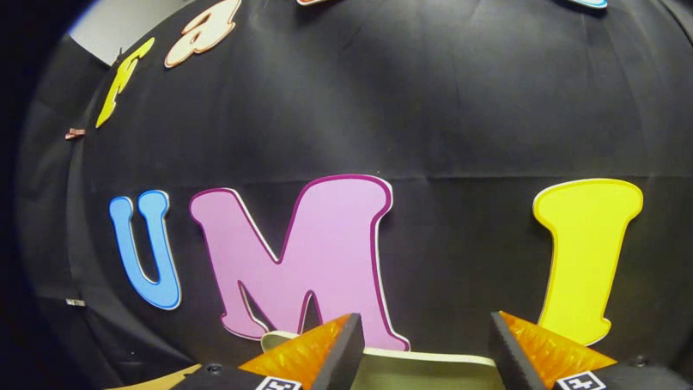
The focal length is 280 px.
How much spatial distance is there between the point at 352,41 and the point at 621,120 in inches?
15.34

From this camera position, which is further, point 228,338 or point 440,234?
point 228,338

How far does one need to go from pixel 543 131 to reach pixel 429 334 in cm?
32.1

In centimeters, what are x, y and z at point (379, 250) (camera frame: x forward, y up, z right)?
(31.6, -7.3, 3.7)

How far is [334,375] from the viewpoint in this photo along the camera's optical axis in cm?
8.6

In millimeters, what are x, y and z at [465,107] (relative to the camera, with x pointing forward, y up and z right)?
(280, 116, 132)

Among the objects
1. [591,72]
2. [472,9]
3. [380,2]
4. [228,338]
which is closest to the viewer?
[591,72]

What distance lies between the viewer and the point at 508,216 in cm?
26.3

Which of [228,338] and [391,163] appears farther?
[228,338]

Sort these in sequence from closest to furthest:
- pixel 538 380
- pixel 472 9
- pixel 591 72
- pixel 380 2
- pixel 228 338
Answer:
pixel 538 380 < pixel 591 72 < pixel 472 9 < pixel 380 2 < pixel 228 338

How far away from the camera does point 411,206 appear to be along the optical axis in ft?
0.991

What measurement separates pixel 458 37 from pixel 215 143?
401 mm

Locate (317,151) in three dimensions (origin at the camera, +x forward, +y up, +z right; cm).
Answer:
(34.4, 6.1, -3.8)

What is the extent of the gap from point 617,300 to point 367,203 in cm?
37.8

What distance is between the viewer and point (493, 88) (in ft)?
0.882

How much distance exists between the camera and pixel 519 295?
26.0 cm

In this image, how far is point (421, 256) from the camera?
30.0 cm

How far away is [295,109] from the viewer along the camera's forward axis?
0.359 metres

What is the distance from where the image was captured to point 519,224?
25.9cm

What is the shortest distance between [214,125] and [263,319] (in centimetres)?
35.5

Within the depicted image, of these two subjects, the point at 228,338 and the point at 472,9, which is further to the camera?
the point at 228,338

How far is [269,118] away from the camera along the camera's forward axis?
374 mm

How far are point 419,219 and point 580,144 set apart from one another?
0.221 metres
